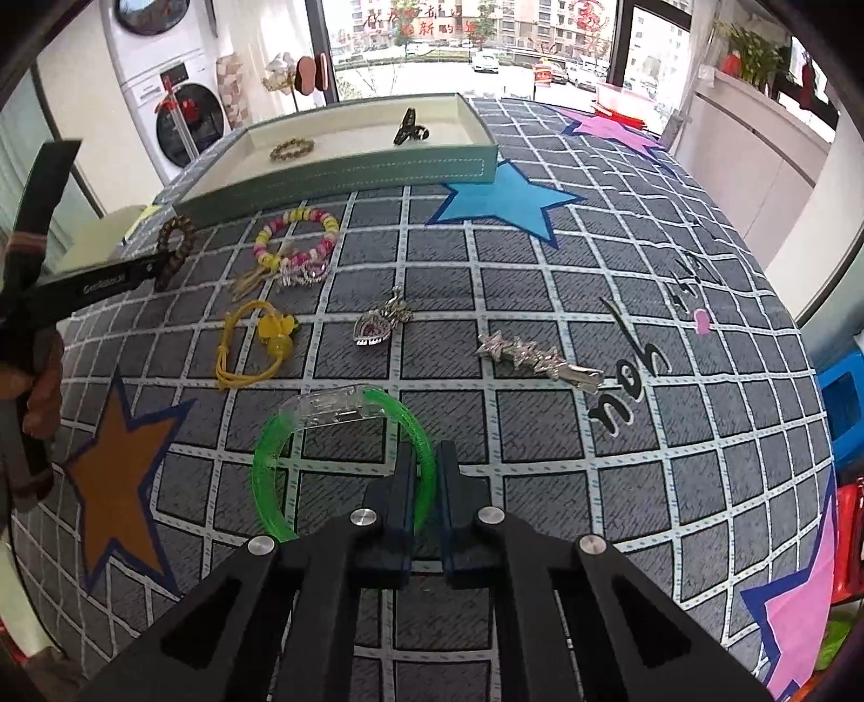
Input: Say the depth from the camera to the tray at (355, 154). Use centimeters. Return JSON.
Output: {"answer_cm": 20.9}
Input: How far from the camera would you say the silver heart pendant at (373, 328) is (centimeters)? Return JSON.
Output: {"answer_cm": 16.5}
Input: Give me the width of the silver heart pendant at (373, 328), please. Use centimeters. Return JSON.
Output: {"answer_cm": 2.0}
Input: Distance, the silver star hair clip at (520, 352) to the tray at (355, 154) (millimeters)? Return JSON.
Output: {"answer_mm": 191}
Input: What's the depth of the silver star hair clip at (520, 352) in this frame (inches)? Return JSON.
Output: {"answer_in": 5.8}
